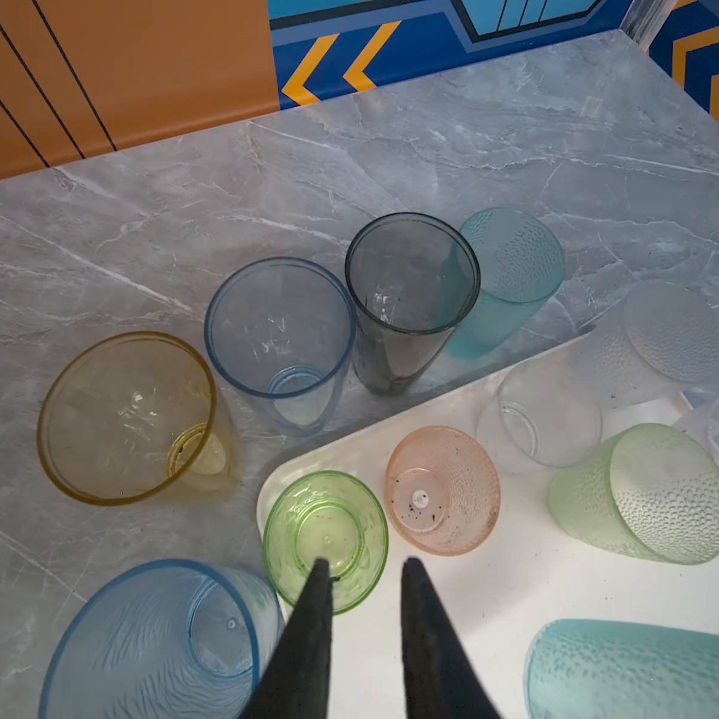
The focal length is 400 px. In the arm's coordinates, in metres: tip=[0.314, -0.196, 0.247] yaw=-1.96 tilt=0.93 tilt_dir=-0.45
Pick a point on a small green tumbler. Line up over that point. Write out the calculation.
Small green tumbler: pixel (325, 535)
Spot straight below the gripper: (340, 572)
Error right in the picture ≈ -0.012 m
Error up in the picture ≈ 0.023 m
Picture right, in the arm's axes = (cos(yaw), sin(yaw)) = (cos(-1.96), sin(-1.96)) = (-0.379, -0.925)
Picture up, in the arm's axes = (-sin(yaw), cos(yaw)) = (0.925, -0.379)
Move = error right * picture right + error up * picture up = -0.012 * (-0.379, -0.925) + 0.023 * (0.925, -0.379) = (0.026, 0.002) m
Target = tip + move = (0.314, -0.196) + (0.026, 0.002) = (0.340, -0.194) m
Length of the move = sqrt(0.026^2 + 0.002^2) = 0.026 m
Lined up before the move (within 0.02 m)? 0.026 >= 0.02, so no
